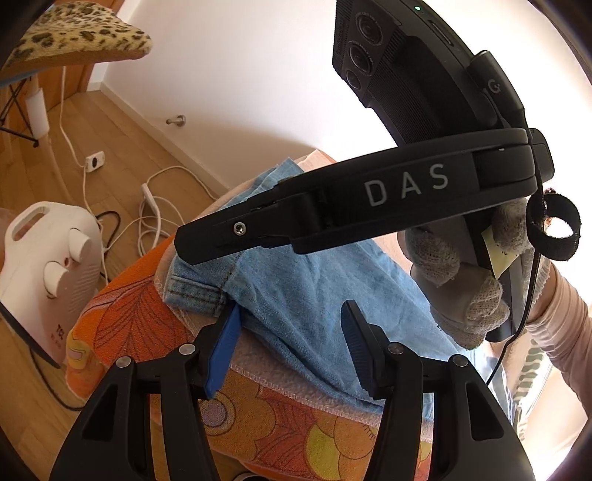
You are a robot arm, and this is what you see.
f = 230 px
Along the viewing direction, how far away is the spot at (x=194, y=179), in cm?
around 73.3 cm

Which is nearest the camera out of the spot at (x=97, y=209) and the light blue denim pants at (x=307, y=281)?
the light blue denim pants at (x=307, y=281)

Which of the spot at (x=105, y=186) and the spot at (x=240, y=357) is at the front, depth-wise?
the spot at (x=240, y=357)

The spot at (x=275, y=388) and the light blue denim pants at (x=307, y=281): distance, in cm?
around 7.5 cm

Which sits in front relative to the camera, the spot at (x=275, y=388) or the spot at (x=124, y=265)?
the spot at (x=275, y=388)

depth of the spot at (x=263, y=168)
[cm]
around 67.7 cm

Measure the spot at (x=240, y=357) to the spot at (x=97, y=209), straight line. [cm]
around 59.2 cm

